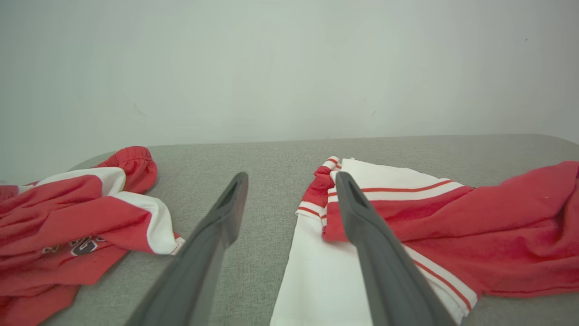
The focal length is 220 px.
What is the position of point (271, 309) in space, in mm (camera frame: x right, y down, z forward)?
(-11, 108, 154)

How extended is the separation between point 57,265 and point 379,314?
0.25m

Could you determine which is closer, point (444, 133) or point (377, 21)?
point (377, 21)

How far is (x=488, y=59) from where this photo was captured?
1.714 ft

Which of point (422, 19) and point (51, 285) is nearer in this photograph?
point (51, 285)

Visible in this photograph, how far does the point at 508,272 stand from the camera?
157mm

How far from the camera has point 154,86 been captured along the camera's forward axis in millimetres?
482

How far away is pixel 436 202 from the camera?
0.21 metres

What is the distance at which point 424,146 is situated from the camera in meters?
0.39

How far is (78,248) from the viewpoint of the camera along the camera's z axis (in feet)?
0.59

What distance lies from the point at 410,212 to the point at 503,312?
0.308 feet

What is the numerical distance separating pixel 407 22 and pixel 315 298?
0.56 m

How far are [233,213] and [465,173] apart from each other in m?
0.35

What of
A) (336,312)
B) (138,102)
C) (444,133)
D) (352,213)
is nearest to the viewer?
(352,213)

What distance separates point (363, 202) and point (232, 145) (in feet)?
1.10

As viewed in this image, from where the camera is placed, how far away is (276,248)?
19.5 centimetres

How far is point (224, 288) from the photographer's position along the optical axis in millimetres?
166

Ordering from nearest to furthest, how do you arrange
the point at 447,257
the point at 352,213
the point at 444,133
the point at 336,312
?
1. the point at 352,213
2. the point at 336,312
3. the point at 447,257
4. the point at 444,133

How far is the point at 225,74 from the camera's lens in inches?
19.22

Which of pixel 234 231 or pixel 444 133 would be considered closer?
pixel 234 231

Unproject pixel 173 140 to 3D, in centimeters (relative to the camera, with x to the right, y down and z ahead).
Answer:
(-28.0, -3.9, 54.0)

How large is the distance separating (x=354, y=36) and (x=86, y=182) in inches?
20.49

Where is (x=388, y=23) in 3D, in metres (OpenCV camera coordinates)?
(0.219, -0.289, 0.472)
